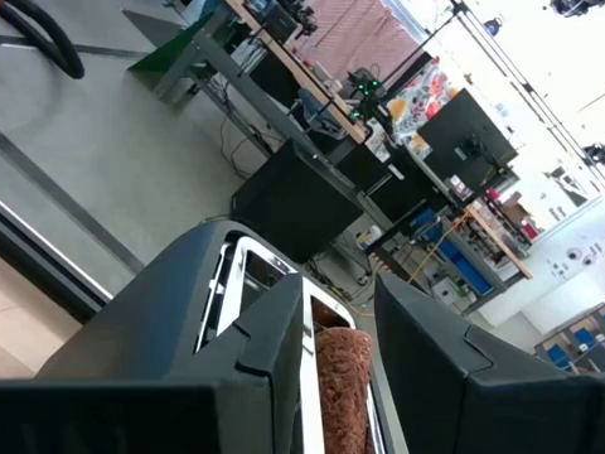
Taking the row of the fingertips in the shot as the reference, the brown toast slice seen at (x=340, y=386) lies below it.
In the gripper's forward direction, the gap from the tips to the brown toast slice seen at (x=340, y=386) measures 6cm.
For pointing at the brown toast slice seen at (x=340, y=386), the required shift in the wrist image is down.
